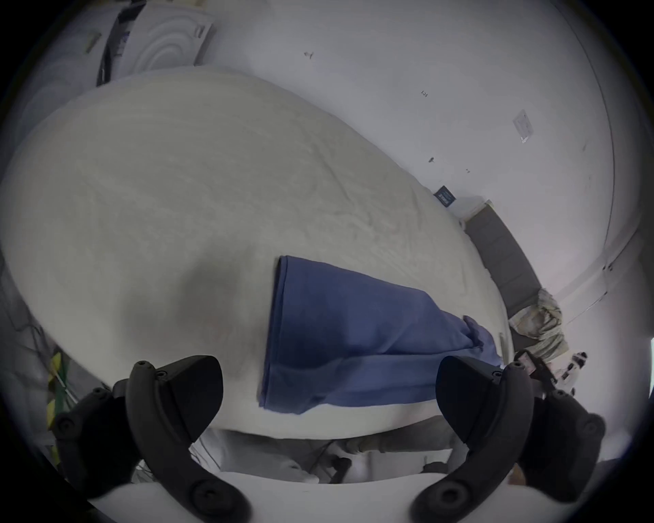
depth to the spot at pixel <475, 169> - 39.8 inches
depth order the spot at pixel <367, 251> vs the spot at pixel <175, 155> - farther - the spot at pixel <367, 251>
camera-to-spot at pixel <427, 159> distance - 41.0 inches
